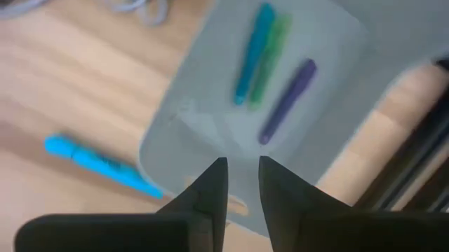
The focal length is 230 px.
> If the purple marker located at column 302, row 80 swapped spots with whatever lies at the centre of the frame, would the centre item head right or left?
right
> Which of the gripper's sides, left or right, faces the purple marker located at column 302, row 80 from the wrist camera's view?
right
